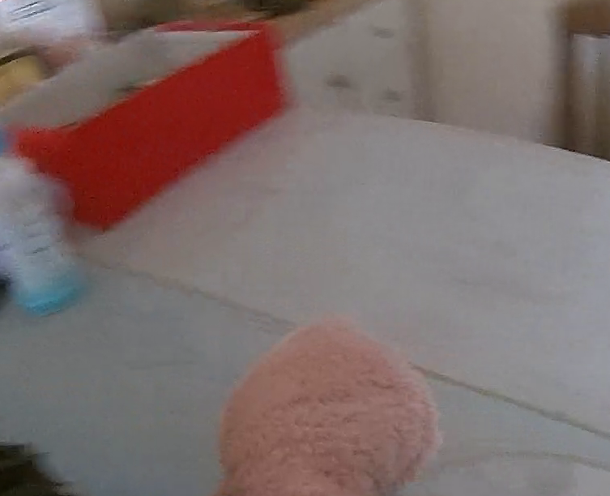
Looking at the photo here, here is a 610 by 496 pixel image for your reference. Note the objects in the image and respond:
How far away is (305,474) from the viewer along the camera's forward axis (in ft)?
0.36

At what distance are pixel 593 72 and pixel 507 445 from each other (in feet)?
3.11

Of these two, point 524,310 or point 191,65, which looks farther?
point 191,65

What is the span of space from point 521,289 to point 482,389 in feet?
0.30

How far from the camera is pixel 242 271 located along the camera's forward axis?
447 mm

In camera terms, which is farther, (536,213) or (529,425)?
(536,213)

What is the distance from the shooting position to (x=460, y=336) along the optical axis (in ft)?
1.17

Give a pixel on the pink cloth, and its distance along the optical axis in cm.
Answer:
(323, 431), 11.7 cm

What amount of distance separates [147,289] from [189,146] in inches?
7.46

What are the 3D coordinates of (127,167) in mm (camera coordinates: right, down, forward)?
(-161, -78, 536)

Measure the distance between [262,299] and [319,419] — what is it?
0.980ft

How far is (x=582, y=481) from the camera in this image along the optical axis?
262 mm

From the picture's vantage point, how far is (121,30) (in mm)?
906

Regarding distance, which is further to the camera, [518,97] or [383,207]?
[518,97]

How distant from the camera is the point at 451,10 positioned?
1145mm

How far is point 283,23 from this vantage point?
3.120ft

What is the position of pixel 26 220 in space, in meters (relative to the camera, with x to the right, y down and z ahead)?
(-0.202, -0.026, 0.407)

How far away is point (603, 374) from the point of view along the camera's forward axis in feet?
1.03
